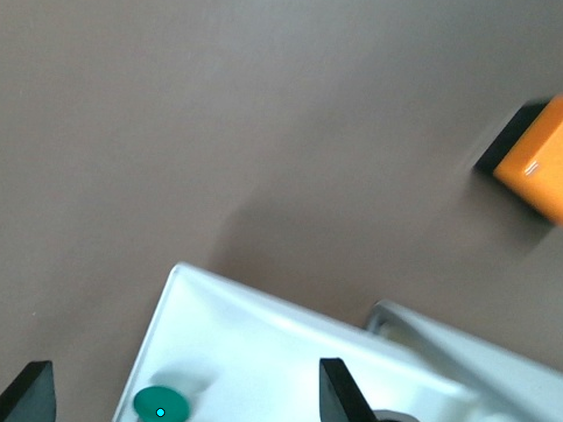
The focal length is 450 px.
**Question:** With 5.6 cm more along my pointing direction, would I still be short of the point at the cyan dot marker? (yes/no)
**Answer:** Yes.

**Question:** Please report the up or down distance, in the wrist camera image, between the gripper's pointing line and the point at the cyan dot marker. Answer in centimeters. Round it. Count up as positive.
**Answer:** -9

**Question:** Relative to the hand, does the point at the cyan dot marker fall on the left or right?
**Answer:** left

